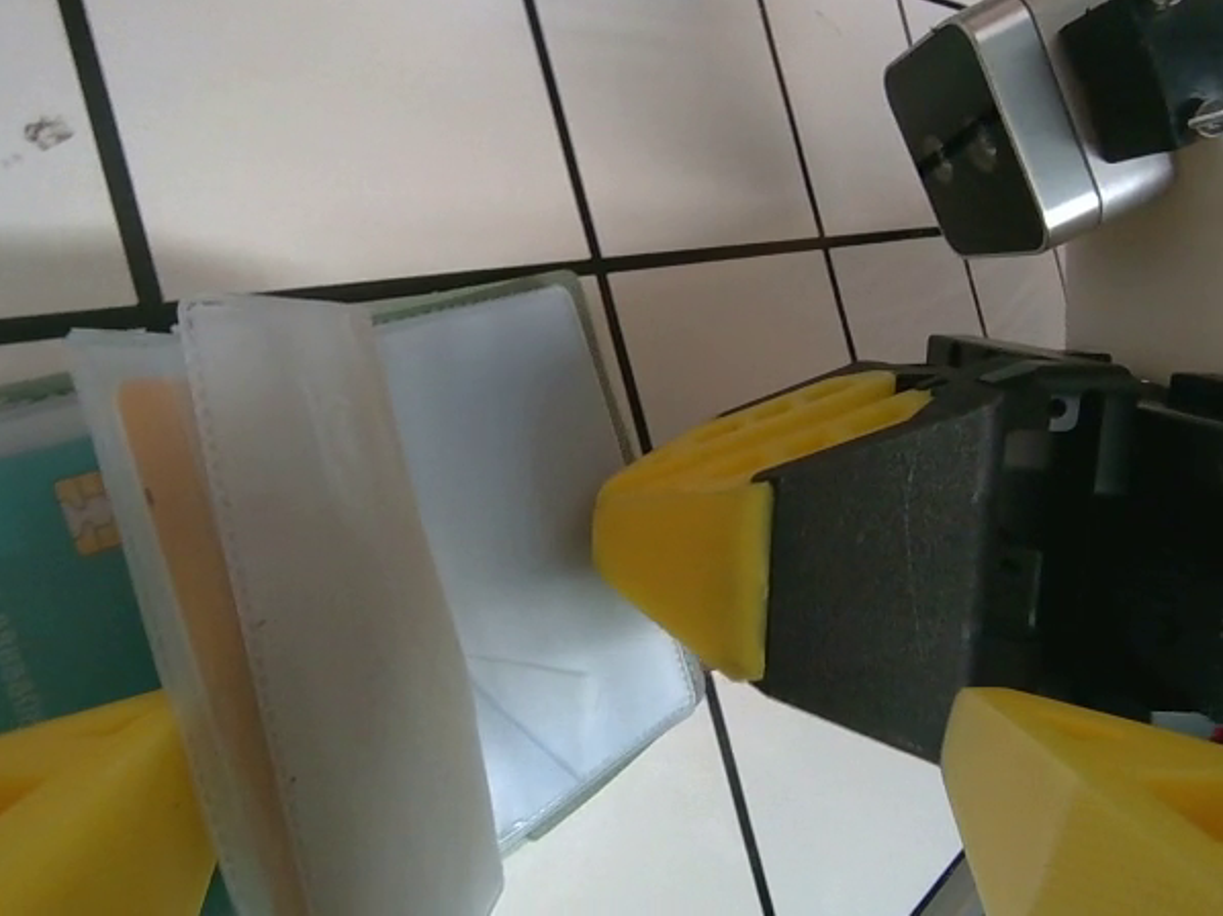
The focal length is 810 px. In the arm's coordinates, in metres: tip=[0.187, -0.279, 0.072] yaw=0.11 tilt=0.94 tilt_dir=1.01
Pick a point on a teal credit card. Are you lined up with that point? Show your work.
Teal credit card: at (13, 600)
Where the gripper would land, going straight down: (451, 702)
Error right in the picture ≈ -0.053 m
Error up in the picture ≈ 0.014 m
Picture right, in the arm's axes = (cos(yaw), sin(yaw)) = (cos(0.11), sin(0.11)) = (0.994, 0.110)
Picture up, in the arm's axes = (-sin(yaw), cos(yaw)) = (-0.110, 0.994)
Move = error right × picture right + error up × picture up = -0.053 × (0.994, 0.110) + 0.014 × (-0.110, 0.994) = (-0.054, 0.008) m
New position = tip + move = (0.187, -0.279) + (-0.054, 0.008) = (0.133, -0.271) m
Length of the move = √((-0.054)² + 0.008²) = 0.055 m
Lined up (within 0.02 m)? 0.055 ≥ 0.02, so no
